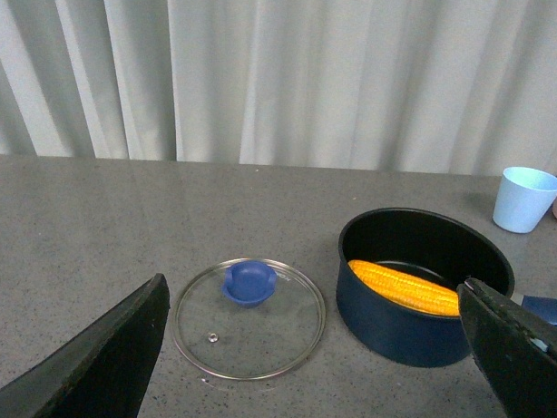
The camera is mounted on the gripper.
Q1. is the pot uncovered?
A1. yes, the top of the pot is open.

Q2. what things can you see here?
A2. there's a dark blue pot, a corn cob, a glass lid, a light blue cup, a gray table, a pale curtain and the black gripper fingers.

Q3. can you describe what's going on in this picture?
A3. a gripper is reaching over a gray table with a dark blue pot that has a yellow corn cob in it. a clear glass lid with a blue knob lies to the left of the pot, and a light blue cup stands near the right edge. a pale curtain hangs behind the table.

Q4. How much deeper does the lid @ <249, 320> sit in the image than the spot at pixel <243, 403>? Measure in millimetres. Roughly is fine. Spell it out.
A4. eighty millimetres

